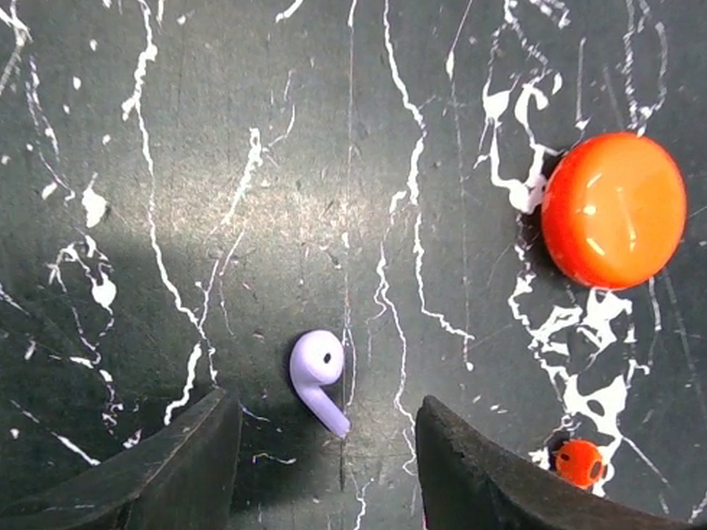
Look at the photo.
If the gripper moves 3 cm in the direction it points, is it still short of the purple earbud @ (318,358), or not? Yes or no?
No
